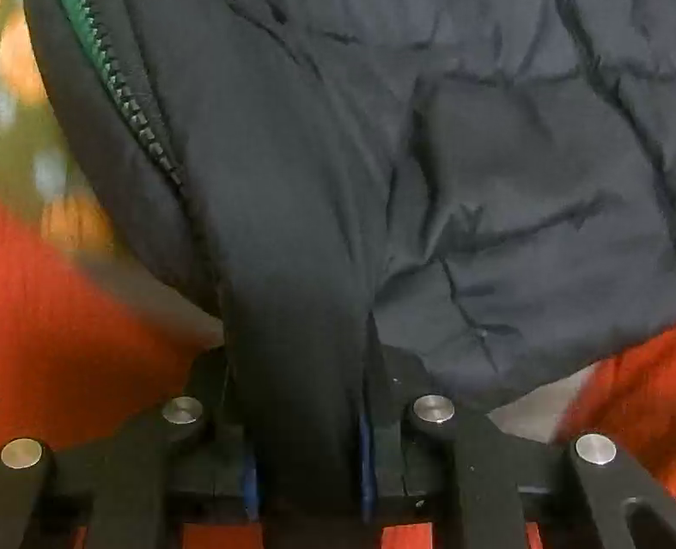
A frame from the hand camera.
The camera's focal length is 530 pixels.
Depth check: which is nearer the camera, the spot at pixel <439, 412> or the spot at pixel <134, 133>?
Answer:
The spot at pixel <439, 412>.
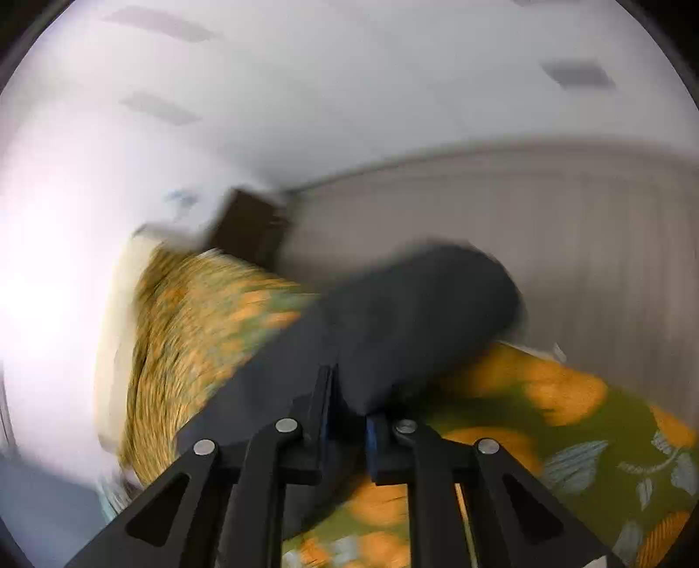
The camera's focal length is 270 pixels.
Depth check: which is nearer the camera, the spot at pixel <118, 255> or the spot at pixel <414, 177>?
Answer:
The spot at pixel <414, 177>.
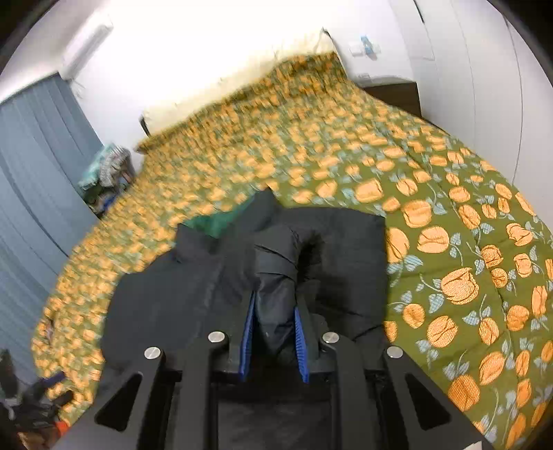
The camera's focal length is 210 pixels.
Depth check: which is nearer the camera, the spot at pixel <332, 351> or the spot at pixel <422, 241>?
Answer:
The spot at pixel <332, 351>.
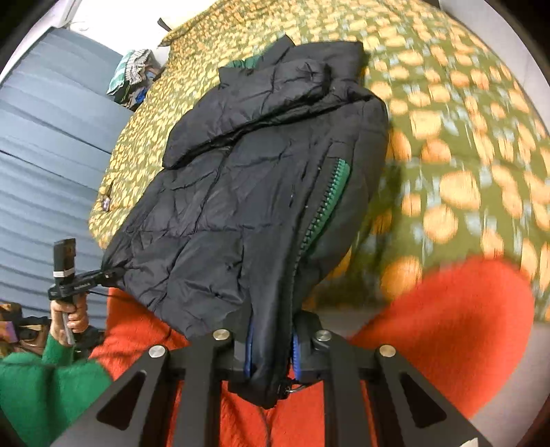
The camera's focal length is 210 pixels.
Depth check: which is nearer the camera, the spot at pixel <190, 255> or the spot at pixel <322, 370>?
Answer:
The spot at pixel <322, 370>.
